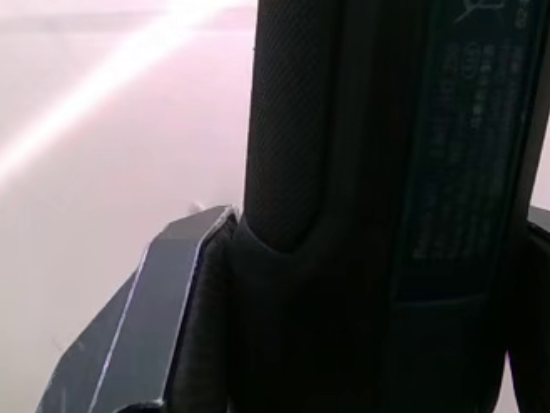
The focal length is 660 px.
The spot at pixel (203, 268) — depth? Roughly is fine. Roughly 7 cm
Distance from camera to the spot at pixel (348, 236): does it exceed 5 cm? Yes
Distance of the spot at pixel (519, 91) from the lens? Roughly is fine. Roughly 6 cm
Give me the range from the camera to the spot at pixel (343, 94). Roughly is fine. Roughly 6 cm
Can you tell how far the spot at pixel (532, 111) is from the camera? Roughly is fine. Roughly 6 cm
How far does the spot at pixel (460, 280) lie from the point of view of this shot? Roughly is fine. Roughly 7 cm
